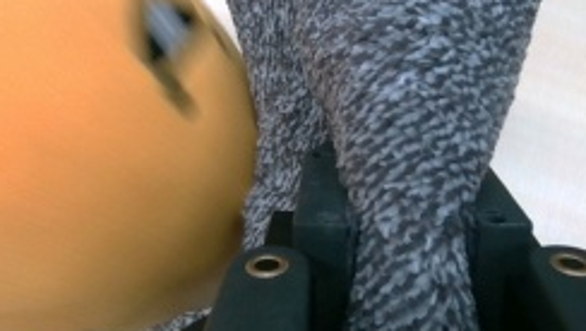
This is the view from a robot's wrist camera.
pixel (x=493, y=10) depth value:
8.4 cm
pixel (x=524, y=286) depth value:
7.0 cm
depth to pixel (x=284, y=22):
10.6 cm
